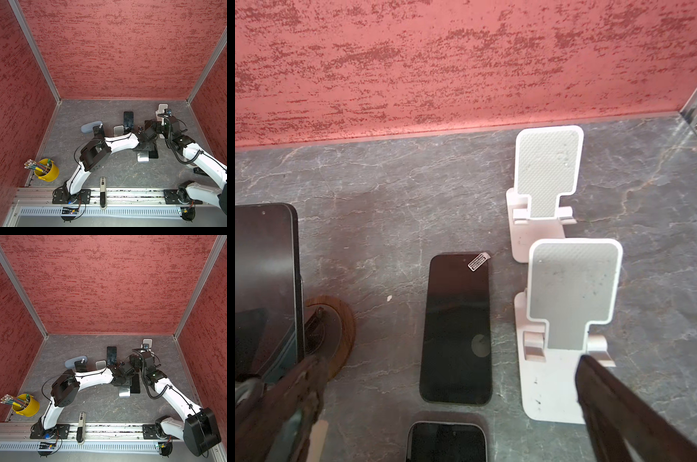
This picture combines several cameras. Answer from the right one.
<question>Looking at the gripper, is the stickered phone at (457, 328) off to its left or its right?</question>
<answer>Right.</answer>
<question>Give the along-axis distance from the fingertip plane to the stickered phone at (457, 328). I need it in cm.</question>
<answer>About 14.2 cm.</answer>
